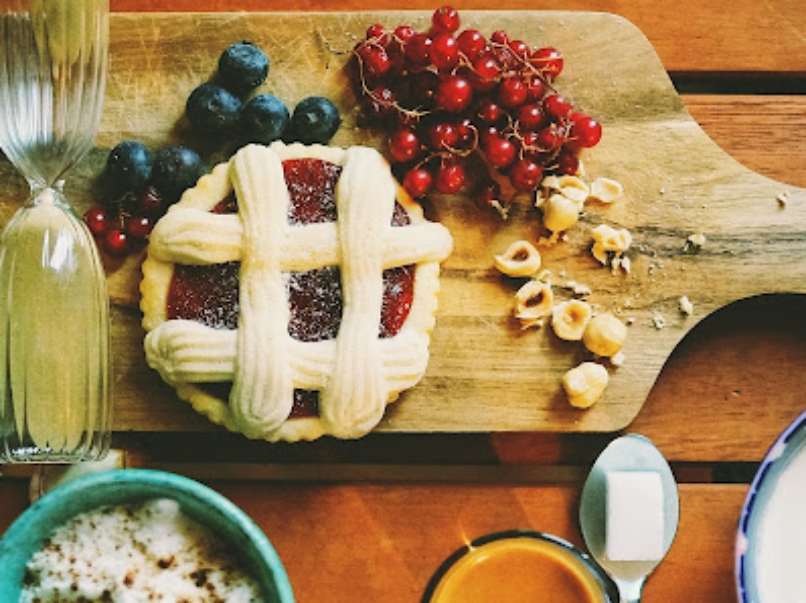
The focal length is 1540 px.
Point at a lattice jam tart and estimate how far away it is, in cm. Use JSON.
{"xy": [292, 292], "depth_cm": 48.0}
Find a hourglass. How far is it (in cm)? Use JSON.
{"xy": [43, 231], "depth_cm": 47.2}
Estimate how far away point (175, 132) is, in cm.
49.4
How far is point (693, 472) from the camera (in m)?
0.506
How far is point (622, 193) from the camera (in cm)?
49.2
